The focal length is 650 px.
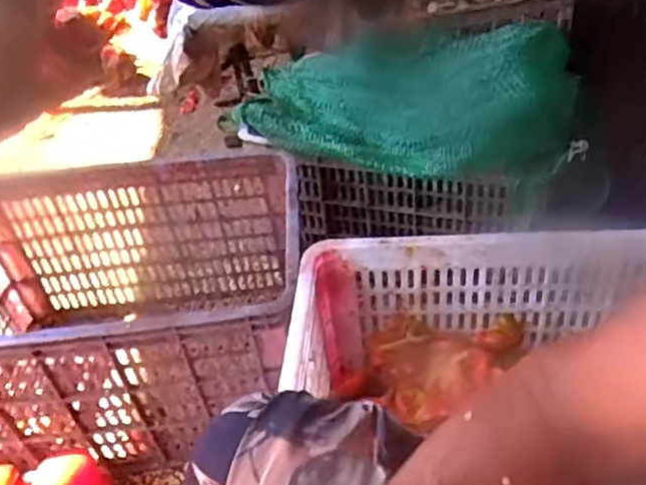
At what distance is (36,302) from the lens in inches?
46.40

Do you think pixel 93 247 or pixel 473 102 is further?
pixel 93 247

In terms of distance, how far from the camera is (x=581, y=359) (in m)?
0.322

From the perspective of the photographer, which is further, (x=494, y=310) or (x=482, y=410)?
(x=494, y=310)

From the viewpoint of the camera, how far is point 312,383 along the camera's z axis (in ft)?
2.467

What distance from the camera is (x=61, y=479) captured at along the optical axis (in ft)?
2.696

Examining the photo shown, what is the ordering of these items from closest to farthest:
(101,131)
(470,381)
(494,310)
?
(470,381), (494,310), (101,131)

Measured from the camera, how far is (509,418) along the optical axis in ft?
1.091

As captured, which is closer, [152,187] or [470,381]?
[470,381]

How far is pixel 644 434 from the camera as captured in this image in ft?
0.944

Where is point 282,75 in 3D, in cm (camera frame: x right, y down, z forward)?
(-6.5, -29.2, 117.8)

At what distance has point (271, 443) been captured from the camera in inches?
15.63

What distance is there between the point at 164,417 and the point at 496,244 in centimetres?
48.4

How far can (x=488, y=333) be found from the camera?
848mm

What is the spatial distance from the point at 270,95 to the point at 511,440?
0.881m

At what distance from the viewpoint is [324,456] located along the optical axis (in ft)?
1.283

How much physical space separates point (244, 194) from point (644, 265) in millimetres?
602

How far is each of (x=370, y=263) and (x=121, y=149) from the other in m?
1.160

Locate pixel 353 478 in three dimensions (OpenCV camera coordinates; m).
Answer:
(0.019, 0.142, 0.384)

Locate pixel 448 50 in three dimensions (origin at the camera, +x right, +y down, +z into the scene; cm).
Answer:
(19.8, -29.5, 101.0)

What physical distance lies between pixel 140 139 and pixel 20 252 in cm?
70.8

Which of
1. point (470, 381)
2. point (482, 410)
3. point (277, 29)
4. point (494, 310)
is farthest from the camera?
point (277, 29)

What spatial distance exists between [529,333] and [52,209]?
0.759m
